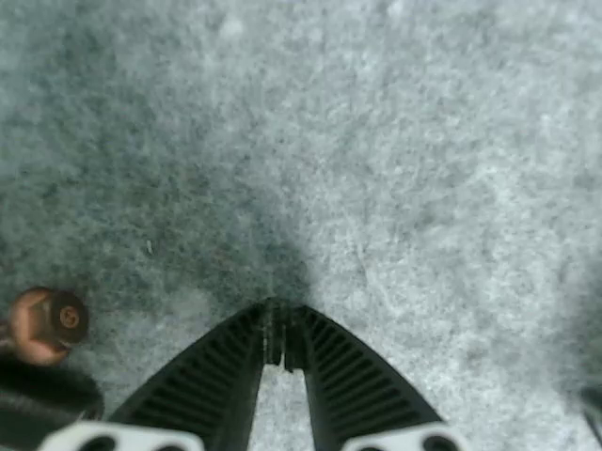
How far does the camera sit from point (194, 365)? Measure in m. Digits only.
0.089

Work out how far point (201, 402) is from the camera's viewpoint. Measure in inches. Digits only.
3.2

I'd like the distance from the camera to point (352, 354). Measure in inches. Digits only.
3.9

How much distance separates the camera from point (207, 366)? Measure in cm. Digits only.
9.0

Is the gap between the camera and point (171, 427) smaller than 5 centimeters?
No

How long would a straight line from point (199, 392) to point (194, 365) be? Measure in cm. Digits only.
0.7

